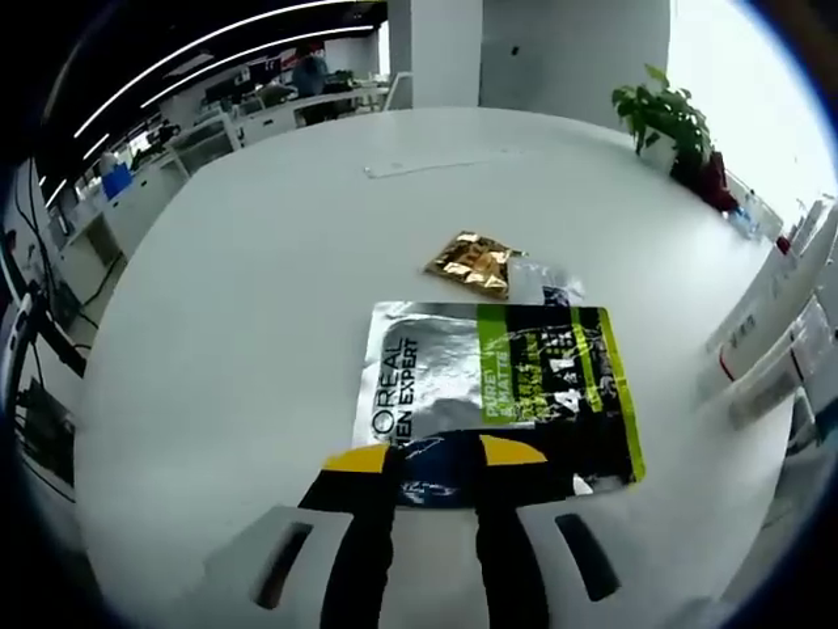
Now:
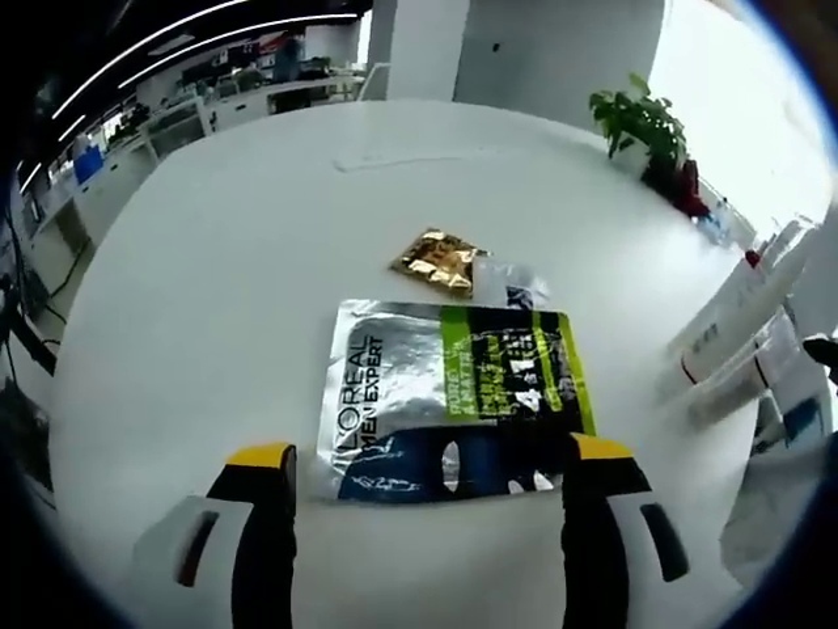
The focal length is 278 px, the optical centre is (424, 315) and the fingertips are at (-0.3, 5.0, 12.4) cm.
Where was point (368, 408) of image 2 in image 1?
[403, 411]
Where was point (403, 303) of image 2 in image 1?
[439, 303]
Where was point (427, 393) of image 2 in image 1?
[463, 395]
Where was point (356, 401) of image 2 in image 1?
[391, 404]
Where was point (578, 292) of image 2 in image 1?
[613, 291]
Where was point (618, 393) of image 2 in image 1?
[659, 392]
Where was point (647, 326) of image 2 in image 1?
[684, 322]
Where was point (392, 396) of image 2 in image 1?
[427, 398]
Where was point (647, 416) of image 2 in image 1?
[688, 415]
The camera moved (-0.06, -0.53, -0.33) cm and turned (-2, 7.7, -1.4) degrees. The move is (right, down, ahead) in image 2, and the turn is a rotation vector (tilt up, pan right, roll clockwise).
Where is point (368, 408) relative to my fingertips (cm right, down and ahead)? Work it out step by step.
Same point in image 1: (403, 411)
Lens distortion: small
Without the rotation = (403, 411) rotated by (2, -7.7, 1.4) degrees = (363, 401)
Disparity in y = 401 - 408 = -7 px, too small to triangulate
Depth ~ 13.7 cm
Right of the camera ~ -2.9 cm
Down from the camera ~ 4.9 cm
Offset = (right, down, depth) - fingertips = (-2.9, 4.9, 13.7) - (-0.3, 5.0, 12.4) = (-2.6, -0.1, 1.3) cm
Would closing now pinch that exact spot? maybe
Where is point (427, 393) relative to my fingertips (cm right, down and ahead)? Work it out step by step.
Same point in image 1: (463, 395)
Lens distortion: small
Without the rotation = (463, 395) rotated by (2, -7.7, 1.4) degrees = (423, 384)
Disparity in y = 384 - 393 = -9 px, too small to triangulate
Depth ~ 14.6 cm
Right of the camera = (x - centre x) * depth / focal length = (427 - 424) * 14.6 / 278 = 0.2 cm
Down from the camera = (y - centre y) * depth / focal length = (393 - 315) * 14.6 / 278 = 4.1 cm
Offset = (right, down, depth) - fingertips = (0.2, 4.1, 14.6) - (-0.3, 5.0, 12.4) = (0.5, -0.9, 2.2) cm
Would closing now pinch that exact spot? no
